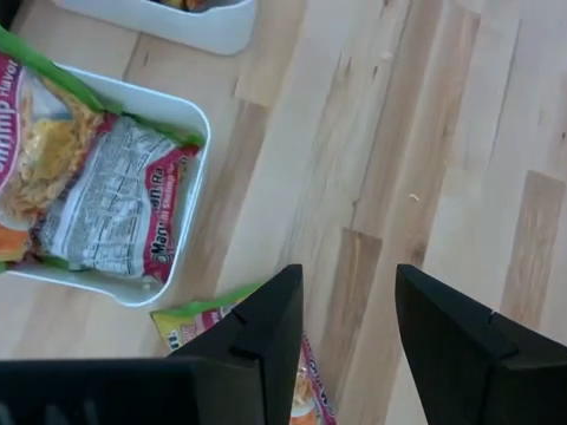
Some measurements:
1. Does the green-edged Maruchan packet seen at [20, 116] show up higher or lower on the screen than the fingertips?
Higher
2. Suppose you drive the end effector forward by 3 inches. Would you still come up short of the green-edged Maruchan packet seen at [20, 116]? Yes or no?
Yes
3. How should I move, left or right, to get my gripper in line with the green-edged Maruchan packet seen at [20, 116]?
left
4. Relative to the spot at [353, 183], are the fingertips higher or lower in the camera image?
Lower
